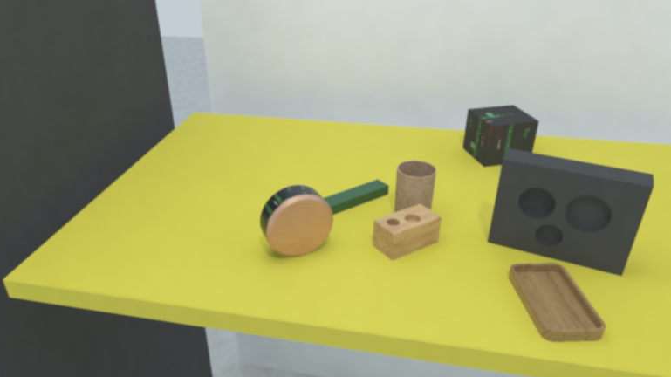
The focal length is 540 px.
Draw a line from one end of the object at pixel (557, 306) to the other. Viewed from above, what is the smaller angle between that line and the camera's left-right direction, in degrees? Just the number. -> 86
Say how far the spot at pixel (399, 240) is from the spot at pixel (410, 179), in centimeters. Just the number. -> 9.0
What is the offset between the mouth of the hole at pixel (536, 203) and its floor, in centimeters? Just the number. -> 1.4
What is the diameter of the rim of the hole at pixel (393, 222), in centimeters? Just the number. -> 1.6
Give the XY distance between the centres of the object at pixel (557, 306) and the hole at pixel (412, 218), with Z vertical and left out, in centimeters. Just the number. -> 17.7
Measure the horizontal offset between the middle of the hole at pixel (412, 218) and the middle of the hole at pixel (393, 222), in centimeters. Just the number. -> 2.6
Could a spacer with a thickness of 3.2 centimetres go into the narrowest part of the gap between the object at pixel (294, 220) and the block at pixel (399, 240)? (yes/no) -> yes
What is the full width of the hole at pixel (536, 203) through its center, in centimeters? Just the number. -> 4.0
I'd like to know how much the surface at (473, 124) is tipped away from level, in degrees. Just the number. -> 90
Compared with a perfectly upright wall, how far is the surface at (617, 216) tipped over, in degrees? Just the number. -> 0
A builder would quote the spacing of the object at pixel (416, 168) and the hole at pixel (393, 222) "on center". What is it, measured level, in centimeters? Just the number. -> 8.5
